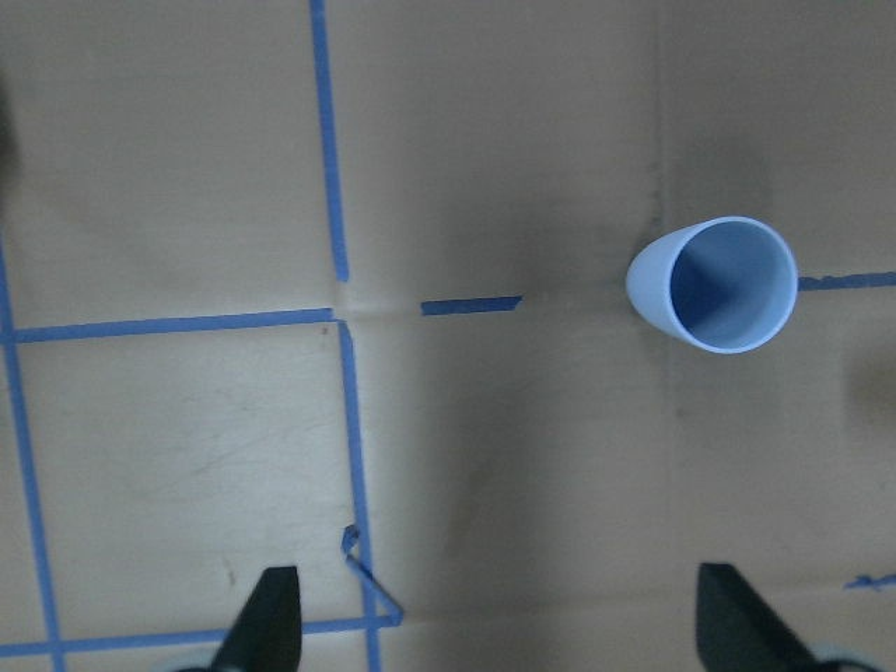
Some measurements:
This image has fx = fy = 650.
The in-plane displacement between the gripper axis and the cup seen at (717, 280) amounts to 0.172 meters right and 0.067 meters up.
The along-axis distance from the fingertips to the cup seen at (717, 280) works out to 0.296 meters.
